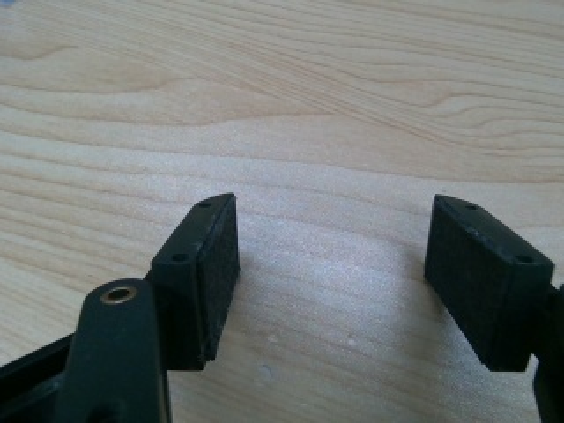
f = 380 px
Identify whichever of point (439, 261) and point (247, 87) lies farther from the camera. Point (247, 87)
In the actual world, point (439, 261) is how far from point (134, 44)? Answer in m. 0.144 m
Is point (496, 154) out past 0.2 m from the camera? Nope
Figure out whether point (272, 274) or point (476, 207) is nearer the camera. Point (476, 207)
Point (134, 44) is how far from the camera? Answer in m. 0.159 m
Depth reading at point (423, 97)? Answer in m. 0.139 m
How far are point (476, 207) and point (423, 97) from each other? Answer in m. 0.069 m
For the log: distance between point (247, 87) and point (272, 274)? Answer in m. 0.074 m
